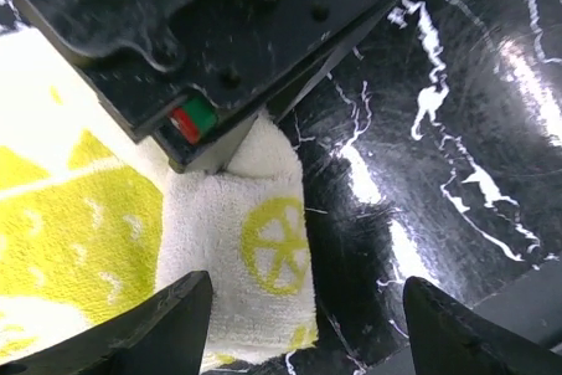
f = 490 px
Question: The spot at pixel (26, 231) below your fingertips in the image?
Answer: No.

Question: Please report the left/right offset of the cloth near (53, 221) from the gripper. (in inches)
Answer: Close to 3.6 in left.

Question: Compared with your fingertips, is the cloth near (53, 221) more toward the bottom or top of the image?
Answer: The cloth near (53, 221) is nearer the top of the image than the fingertips.

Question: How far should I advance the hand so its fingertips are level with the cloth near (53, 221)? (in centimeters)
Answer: 3.2 cm from the fingertips.

